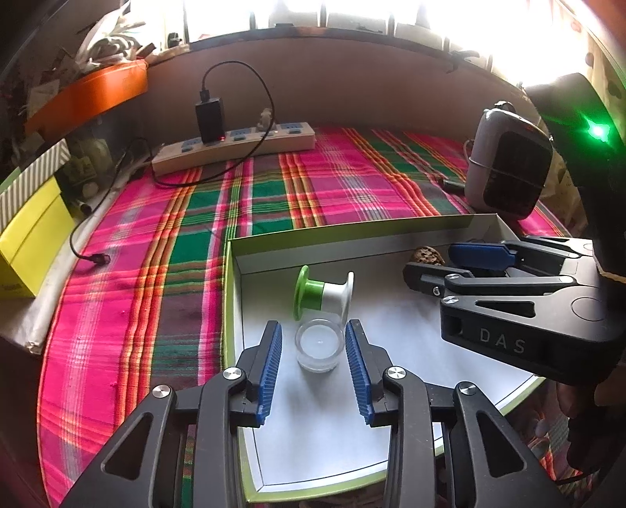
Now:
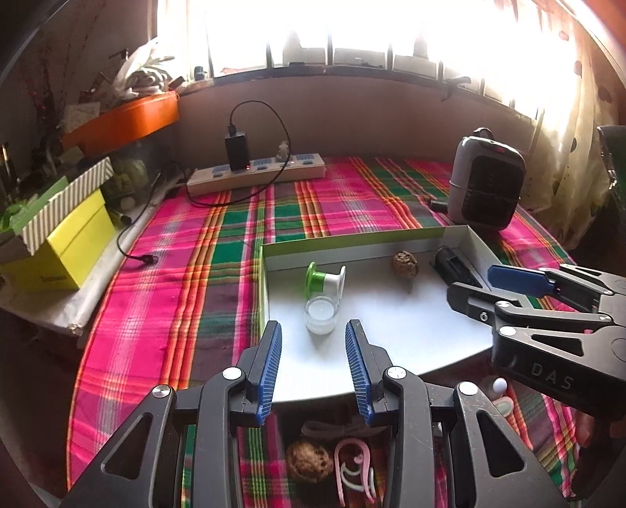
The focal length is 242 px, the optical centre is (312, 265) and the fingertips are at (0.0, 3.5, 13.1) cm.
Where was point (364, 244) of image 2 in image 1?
[370, 237]
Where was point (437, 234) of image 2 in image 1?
[461, 224]
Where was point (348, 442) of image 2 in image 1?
out of view
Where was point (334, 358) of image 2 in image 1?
[337, 409]
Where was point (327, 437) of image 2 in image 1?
out of view
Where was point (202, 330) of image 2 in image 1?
[157, 361]
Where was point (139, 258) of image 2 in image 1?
[90, 258]
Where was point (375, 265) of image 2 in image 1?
[386, 264]
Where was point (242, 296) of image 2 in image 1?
[207, 311]
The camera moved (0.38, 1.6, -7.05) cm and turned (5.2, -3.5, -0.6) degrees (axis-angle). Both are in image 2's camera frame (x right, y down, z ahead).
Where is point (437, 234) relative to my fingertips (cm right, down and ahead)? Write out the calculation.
Same point in image 1: (461, 224)
Lens distortion: too large to triangulate
Depth by eye ≈ 24.7 cm
Right of the camera ≈ 14.1 cm
Down from the camera ≈ -3.5 cm
From the fingertips = (right, down, depth) − fingertips = (14.1, -3.5, 24.7) − (0.0, 3.5, 13.1) = (14.1, -7.0, 11.6) cm
Is that point where the fingertips would close? no
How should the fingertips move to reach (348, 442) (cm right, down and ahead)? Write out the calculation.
Same point in image 1: out of view, so can't triangulate
Depth by eye ≈ 11.8 cm
Right of the camera ≈ 2.2 cm
Down from the camera ≈ 10.8 cm
From the fingertips = (right, down, depth) − fingertips = (2.2, 10.8, 11.8) − (0.0, 3.5, 13.1) = (2.2, 7.3, -1.3) cm
Is that point where the fingertips would close? no
